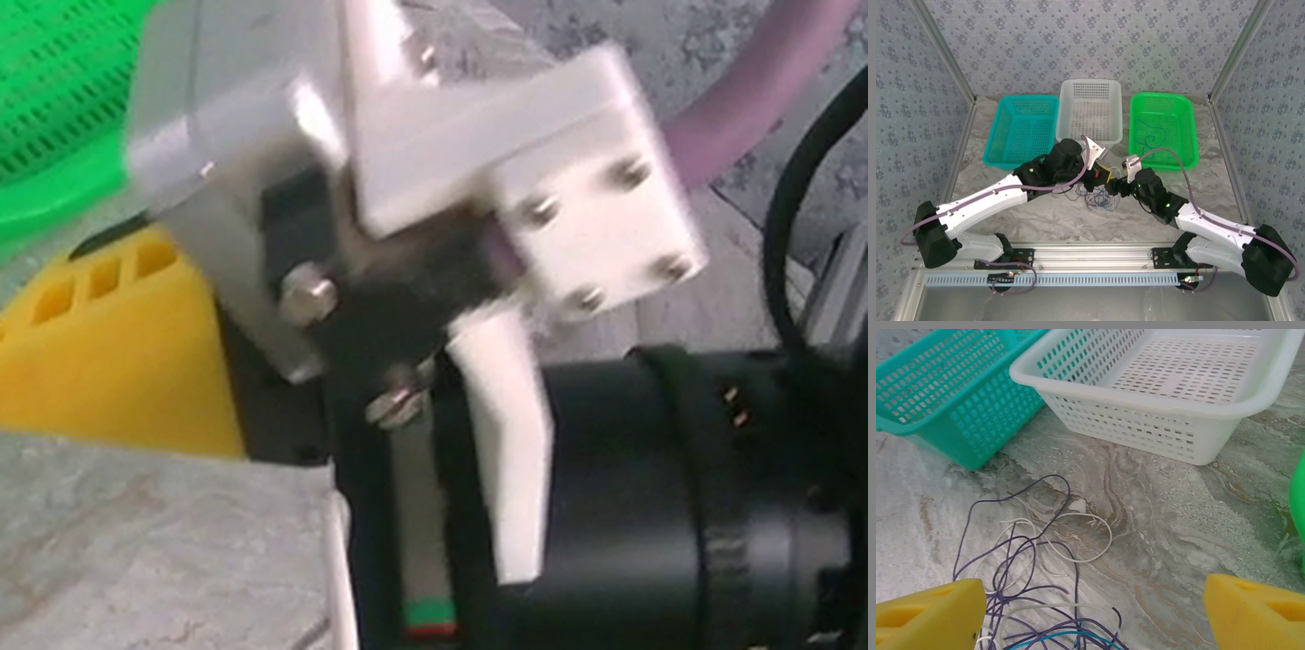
<question>Guess how far the spot at (x=215, y=601) is from the lens. [cm] Tell me briefly.</question>
<answer>Roughly 34.9 centimeters from the viewpoint.</answer>
<question>Estimate the distance between the camera and the spot at (x=89, y=67). [cm] Tell me briefly.</question>
<answer>43.6 centimeters, roughly.</answer>
<question>i need the depth for the spot at (x=479, y=226)
[cm] Tell me briefly.</question>
<answer>Around 10.9 centimeters.</answer>
<question>is the spot at (x=188, y=325) nearer to camera compared to the spot at (x=333, y=69)
Answer yes or no.</question>
<answer>No</answer>
<question>how far away is the spot at (x=742, y=382) from the camera in this shot
[cm] Tell me briefly.</question>
<answer>About 17.4 centimeters.</answer>
<question>how far away is the spot at (x=333, y=176) from the camera in this shot
[cm] Answer in a sentence.</question>
<answer>The depth is 11.1 centimeters.</answer>
